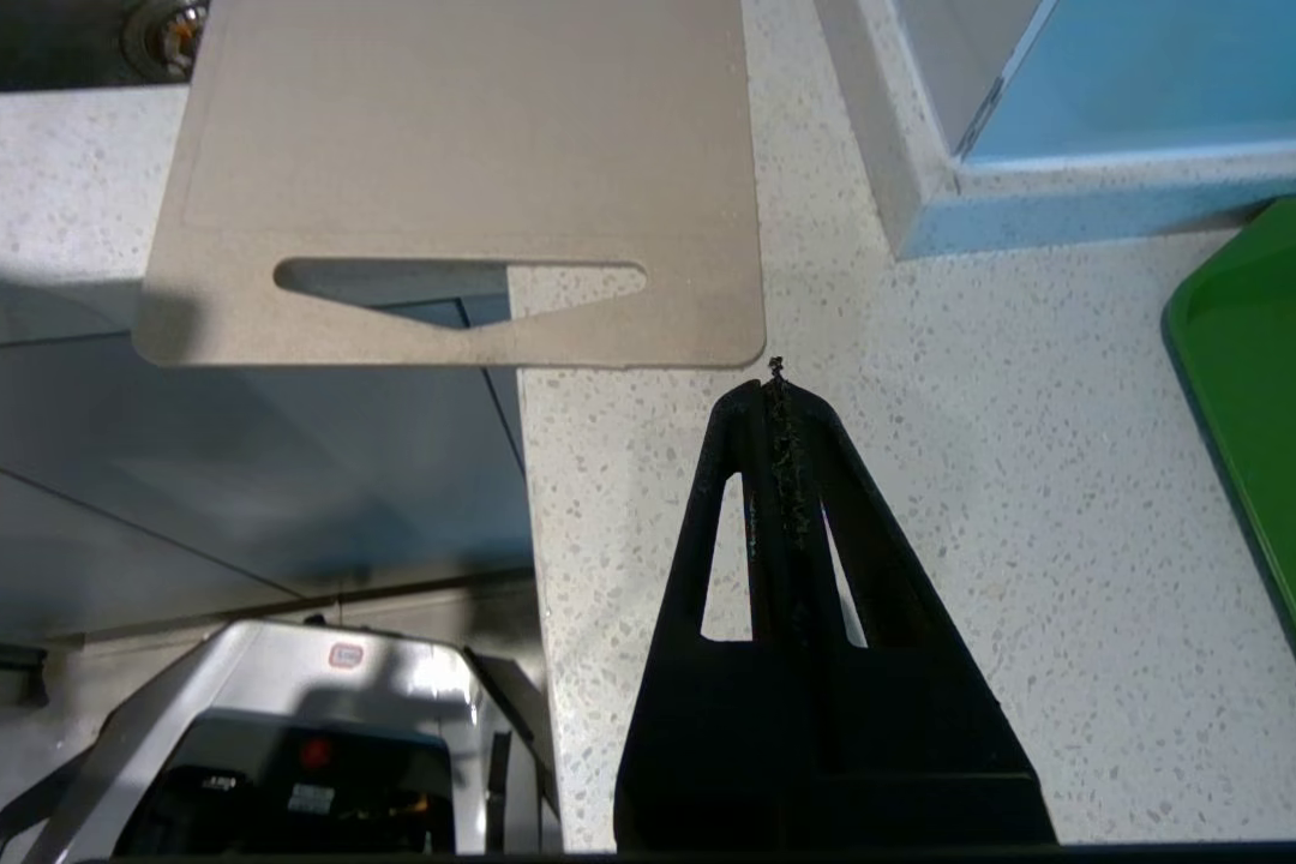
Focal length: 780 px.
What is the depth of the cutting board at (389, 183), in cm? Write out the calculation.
Physical size: about 25.1 cm
Edges: (168, 183), (754, 183)
Size in pixels = 754 - 168 = 586 px
Distance from the camera = focal length * physical size / size in pixels = 780 * 25.1 / 586 = 33.4 cm
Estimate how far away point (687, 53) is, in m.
0.374
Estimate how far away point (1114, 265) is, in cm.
35.6
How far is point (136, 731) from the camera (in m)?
0.831
